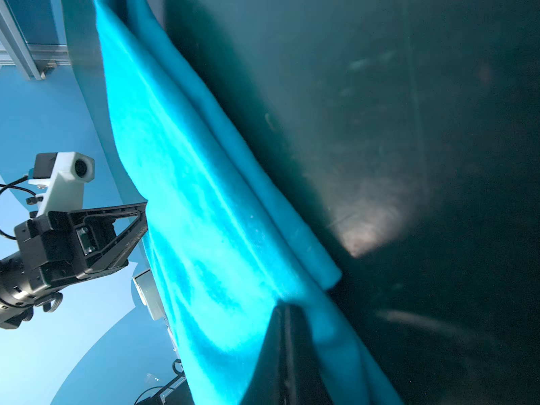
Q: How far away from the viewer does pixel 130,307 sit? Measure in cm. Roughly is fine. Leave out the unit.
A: 71
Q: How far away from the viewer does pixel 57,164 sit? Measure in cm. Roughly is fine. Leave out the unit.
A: 26
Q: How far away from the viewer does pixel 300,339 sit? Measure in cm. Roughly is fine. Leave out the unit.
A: 7
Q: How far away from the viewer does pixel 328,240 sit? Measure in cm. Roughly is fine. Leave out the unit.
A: 7
